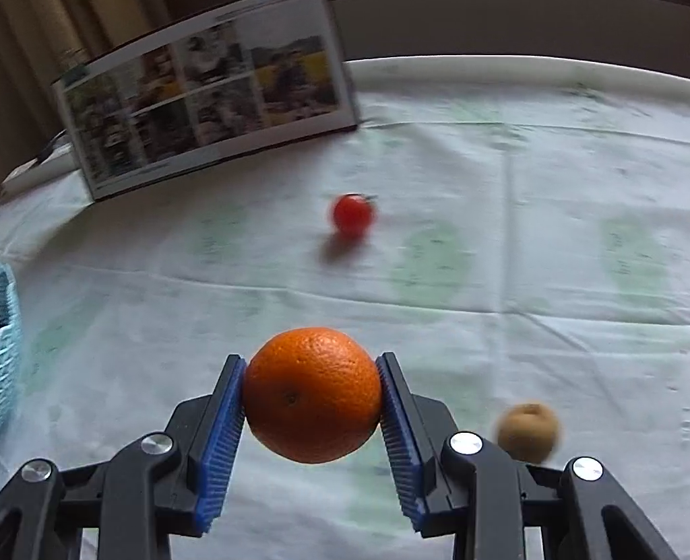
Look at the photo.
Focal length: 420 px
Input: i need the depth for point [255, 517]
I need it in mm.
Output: 153 mm
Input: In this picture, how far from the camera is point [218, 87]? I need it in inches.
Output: 13 in
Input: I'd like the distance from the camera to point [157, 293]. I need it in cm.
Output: 26 cm
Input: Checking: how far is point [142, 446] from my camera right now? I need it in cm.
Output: 7 cm
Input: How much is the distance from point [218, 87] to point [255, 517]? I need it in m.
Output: 0.34 m
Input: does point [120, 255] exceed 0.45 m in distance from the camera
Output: No
